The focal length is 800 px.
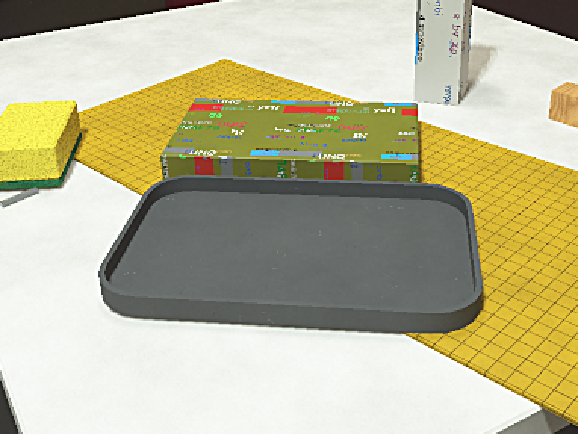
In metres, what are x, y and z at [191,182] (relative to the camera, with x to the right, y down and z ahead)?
(-0.075, -0.027, 0.611)

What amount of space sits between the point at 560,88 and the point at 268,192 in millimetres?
293

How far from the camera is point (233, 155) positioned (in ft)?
2.023

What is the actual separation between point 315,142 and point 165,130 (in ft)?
0.524

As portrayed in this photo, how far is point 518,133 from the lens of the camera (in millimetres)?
694

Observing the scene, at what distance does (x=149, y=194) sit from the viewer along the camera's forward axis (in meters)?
0.591

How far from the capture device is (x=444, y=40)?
2.360 feet

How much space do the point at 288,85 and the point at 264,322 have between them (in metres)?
0.374

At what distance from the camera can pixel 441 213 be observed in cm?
57.4

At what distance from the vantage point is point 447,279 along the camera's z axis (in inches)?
19.99

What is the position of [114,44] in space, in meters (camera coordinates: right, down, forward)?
(-0.208, -0.205, 0.937)

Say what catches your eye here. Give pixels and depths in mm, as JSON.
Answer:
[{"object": "sponge", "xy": [31, 145], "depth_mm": 617}, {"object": "box", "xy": [295, 141], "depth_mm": 633}]

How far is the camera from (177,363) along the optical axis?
46.0cm

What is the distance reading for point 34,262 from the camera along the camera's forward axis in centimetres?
55.1
